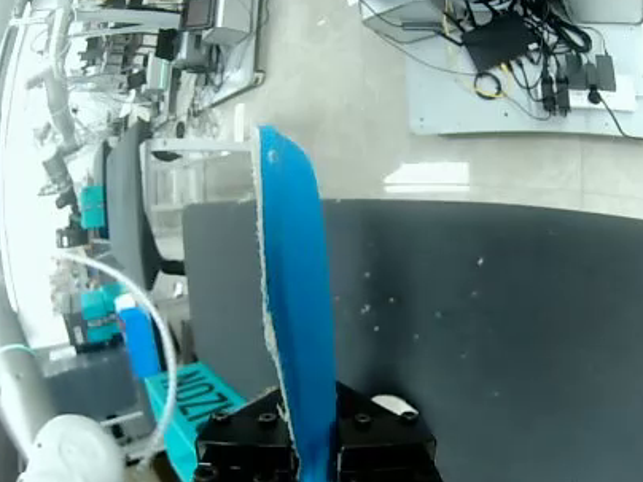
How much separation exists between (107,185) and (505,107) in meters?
2.283

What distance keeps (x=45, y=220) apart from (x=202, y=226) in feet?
17.125

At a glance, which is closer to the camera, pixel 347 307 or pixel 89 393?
pixel 347 307

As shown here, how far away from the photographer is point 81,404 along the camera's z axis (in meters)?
1.353

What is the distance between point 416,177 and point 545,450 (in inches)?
39.18

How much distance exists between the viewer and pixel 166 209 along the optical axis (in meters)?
2.732

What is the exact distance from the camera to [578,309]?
191 millimetres

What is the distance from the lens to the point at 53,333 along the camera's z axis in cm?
406.6

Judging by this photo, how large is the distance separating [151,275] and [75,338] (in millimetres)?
888

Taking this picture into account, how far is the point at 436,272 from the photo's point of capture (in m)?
0.284

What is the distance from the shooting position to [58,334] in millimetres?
4119

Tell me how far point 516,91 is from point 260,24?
1547 millimetres

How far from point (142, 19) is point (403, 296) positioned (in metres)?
2.094

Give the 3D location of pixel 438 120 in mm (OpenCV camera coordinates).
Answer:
(351, -368, 927)

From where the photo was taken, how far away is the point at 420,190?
1096mm

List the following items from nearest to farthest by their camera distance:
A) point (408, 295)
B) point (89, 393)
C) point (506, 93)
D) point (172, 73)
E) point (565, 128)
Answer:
point (408, 295)
point (565, 128)
point (506, 93)
point (89, 393)
point (172, 73)

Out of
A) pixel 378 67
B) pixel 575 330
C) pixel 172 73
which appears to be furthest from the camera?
pixel 172 73

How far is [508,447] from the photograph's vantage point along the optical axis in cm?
22.9

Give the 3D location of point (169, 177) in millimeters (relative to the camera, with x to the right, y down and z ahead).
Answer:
(-1404, -612, 2869)

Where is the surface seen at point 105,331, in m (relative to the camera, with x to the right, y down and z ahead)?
(-1.269, 0.511, 1.631)

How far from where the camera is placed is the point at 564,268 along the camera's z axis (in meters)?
0.199

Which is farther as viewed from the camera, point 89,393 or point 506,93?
point 89,393

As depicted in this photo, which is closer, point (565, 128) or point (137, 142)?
point (565, 128)
